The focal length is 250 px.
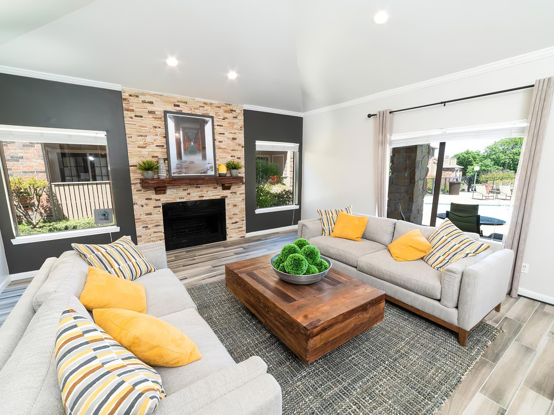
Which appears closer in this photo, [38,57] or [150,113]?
[38,57]

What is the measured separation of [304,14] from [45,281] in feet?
10.6

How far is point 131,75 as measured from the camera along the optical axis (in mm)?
3308

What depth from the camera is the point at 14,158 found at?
10.2ft

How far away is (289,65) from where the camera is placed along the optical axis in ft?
11.1

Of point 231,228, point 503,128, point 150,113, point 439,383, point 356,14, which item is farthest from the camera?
point 231,228

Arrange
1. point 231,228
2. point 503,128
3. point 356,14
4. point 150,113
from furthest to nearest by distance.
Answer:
point 231,228, point 150,113, point 503,128, point 356,14

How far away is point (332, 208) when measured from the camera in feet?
16.9

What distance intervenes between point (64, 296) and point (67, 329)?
0.50m

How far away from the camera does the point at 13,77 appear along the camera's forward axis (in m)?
2.97

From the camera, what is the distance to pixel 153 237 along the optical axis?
423cm

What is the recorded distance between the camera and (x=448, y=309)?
7.02 ft

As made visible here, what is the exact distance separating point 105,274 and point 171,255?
2.47 metres

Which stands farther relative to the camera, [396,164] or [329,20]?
[396,164]

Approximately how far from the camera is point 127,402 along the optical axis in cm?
75

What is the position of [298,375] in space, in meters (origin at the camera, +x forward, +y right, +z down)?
(1.76, 0.15, 1.21)

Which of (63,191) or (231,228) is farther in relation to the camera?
(231,228)

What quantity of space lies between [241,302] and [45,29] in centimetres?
334

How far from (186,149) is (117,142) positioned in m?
1.04

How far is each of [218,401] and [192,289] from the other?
2.25 m

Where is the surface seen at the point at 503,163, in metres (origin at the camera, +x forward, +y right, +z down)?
(3.10, 2.78, -0.55)

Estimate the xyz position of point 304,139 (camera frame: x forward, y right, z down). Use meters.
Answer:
(5.67, 0.61, -1.57)

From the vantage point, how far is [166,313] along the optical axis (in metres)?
1.75
